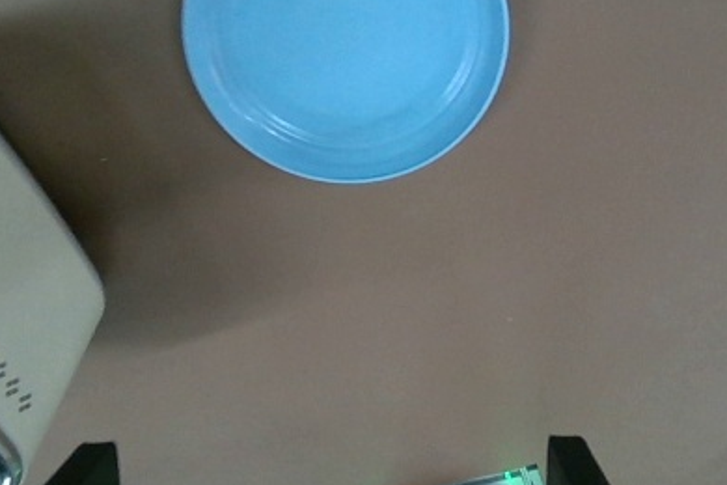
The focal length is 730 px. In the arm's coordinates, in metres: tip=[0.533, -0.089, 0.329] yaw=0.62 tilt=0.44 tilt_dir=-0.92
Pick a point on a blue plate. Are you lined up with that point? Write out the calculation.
Blue plate: pixel (347, 32)
Going straight down, the gripper lands at: (356, 13)
Offset right in the picture ≈ -0.007 m
Offset up in the picture ≈ -0.013 m
Picture right, in the arm's axes = (cos(yaw), sin(yaw)) = (cos(0.62), sin(0.62)) = (0.814, 0.581)
Picture up, in the arm's axes = (-sin(yaw), cos(yaw)) = (-0.581, 0.814)
Move = offset right × picture right + offset up × picture up = -0.007 × (0.814, 0.581) + (-0.013) × (-0.581, 0.814) = (0.002, -0.015) m
Goal = tip + move = (0.533, -0.089) + (0.002, -0.015) = (0.535, -0.104) m
Distance to move = √(0.002² + (-0.015)²) = 0.015 m
Lined up (within 0.02 m)? 0.015 < 0.02, so yes
